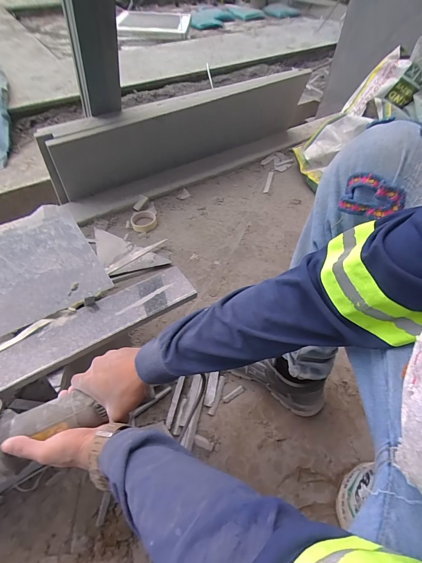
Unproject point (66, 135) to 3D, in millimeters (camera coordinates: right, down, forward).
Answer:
(-400, -402, 802)

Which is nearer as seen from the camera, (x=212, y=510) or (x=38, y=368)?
(x=212, y=510)

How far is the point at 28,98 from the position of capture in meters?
1.309

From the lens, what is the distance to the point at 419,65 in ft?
3.118

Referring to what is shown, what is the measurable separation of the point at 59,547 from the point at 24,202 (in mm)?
1131

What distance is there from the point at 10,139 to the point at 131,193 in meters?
0.738

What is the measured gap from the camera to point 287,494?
53.7 centimetres

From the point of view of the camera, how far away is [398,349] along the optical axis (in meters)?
0.286

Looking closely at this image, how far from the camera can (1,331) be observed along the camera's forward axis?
0.470 m

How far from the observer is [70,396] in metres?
0.391

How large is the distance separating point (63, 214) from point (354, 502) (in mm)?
771

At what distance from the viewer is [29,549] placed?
1.566ft

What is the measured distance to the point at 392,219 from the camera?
0.282 metres

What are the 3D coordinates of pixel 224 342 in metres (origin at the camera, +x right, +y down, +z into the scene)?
(0.016, 0.072, 0.339)

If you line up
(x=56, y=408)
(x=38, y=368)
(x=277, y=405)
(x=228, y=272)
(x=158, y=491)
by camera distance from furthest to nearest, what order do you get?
1. (x=228, y=272)
2. (x=277, y=405)
3. (x=38, y=368)
4. (x=56, y=408)
5. (x=158, y=491)

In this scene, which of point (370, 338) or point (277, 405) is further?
point (277, 405)

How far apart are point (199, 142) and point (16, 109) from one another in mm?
873

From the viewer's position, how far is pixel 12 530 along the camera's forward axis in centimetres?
49.1

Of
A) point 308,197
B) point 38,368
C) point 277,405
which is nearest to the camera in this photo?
point 38,368

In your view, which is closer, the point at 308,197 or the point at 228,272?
the point at 228,272

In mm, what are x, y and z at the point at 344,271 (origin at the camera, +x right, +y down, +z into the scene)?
(129, -10, 280)

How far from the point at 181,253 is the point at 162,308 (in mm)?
408

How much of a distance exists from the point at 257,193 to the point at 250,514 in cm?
102.1
